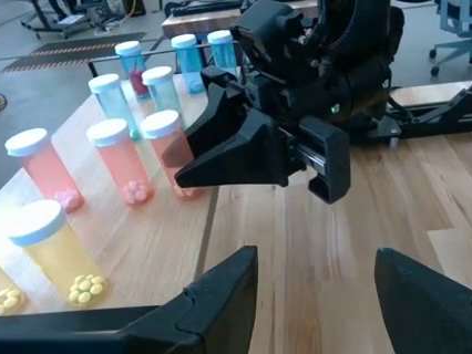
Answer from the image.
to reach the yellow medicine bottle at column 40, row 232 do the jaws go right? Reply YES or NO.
NO
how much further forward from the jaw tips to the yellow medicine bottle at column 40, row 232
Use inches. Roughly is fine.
2 in
